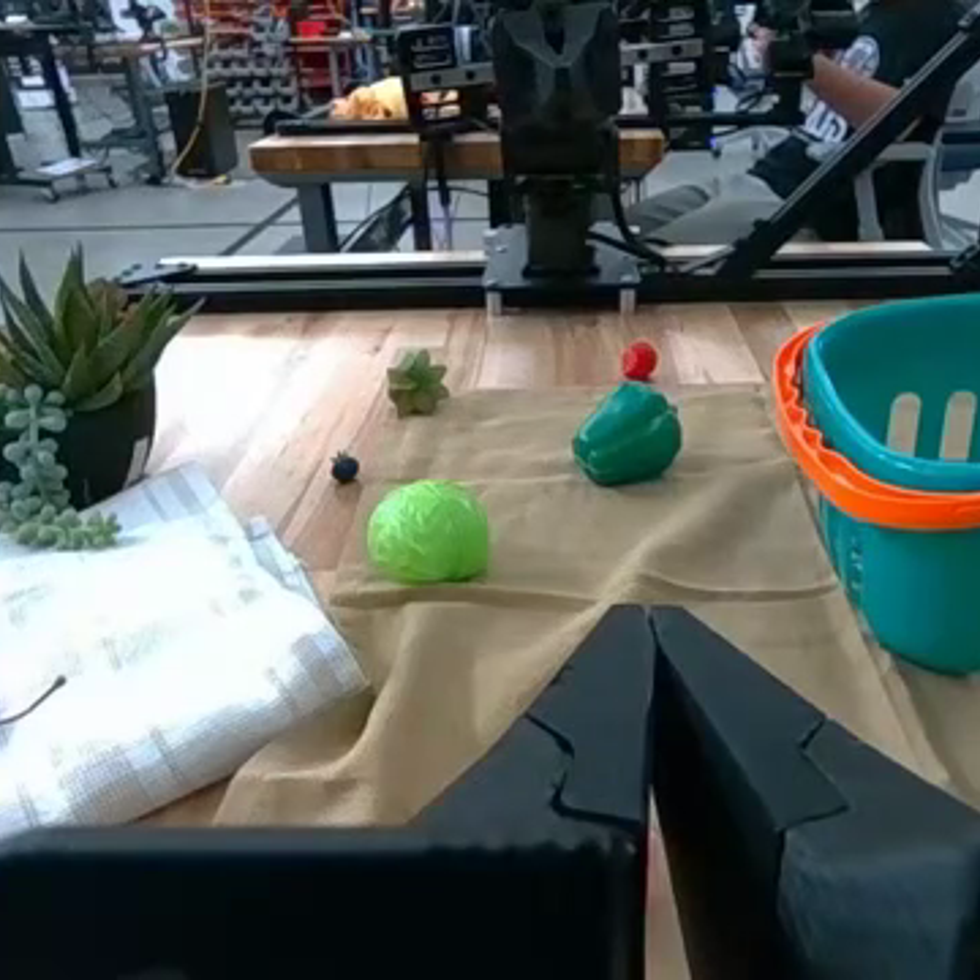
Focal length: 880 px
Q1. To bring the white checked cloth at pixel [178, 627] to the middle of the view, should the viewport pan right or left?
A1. Left.

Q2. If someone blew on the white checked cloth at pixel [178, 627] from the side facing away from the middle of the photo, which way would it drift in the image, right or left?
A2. Right.

